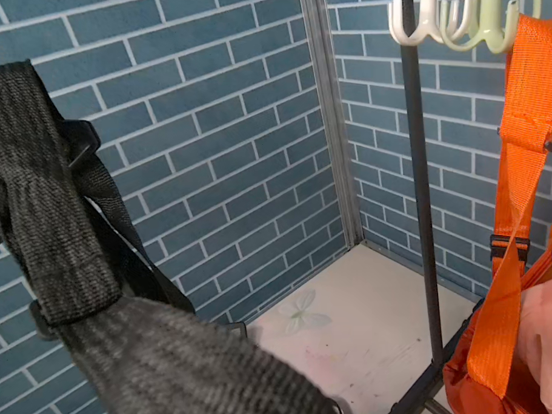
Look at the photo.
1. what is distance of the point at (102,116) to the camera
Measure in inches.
Approximately 24.5 in
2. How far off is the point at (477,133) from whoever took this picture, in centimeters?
Approximately 57.6 cm
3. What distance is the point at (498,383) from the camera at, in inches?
Approximately 13.8 in
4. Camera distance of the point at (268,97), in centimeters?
Approximately 75.9 cm
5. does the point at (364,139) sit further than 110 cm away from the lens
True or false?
False
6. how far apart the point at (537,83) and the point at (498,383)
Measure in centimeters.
Approximately 24.5 cm
